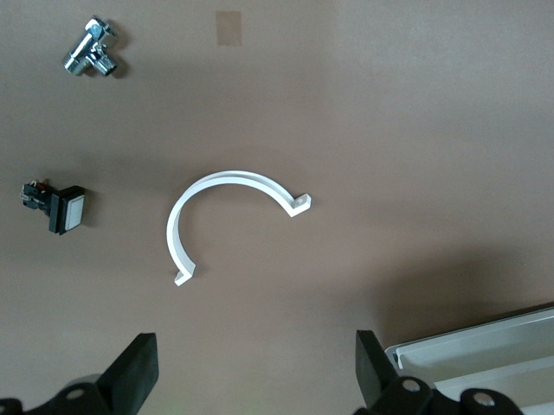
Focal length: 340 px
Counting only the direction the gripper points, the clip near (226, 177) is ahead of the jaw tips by 8.2in.
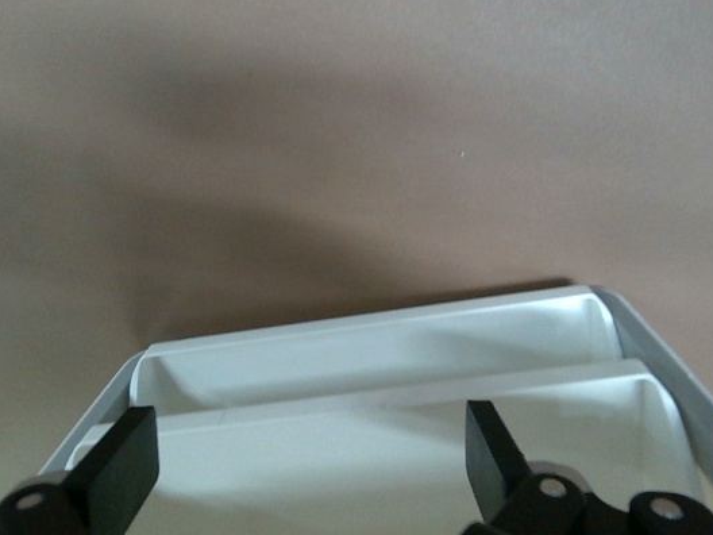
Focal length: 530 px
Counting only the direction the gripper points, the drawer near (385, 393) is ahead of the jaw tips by 2.4in.
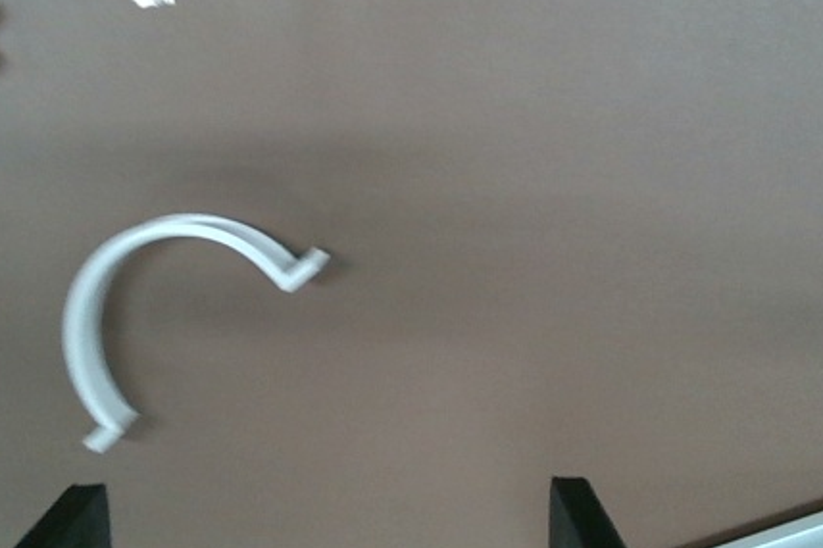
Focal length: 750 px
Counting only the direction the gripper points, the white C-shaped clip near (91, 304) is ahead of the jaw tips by 11.9in.
